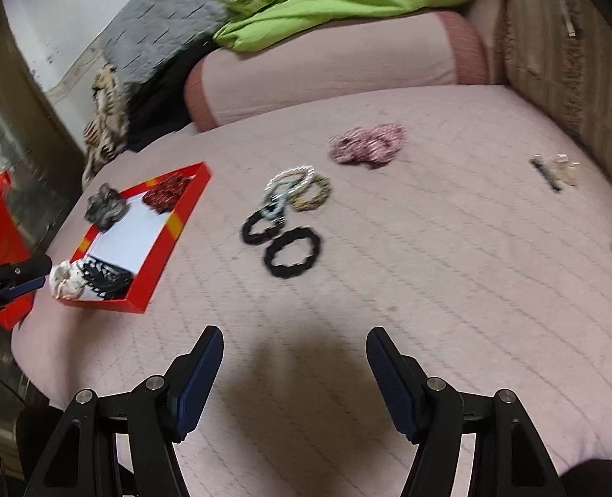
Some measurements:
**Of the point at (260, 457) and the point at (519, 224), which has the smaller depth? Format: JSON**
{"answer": "point at (260, 457)"}

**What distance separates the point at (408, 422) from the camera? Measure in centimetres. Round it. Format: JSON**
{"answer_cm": 6}

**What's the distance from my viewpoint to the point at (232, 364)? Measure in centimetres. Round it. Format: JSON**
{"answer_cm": 19}

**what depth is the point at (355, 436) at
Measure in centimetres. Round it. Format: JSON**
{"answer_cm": 13}

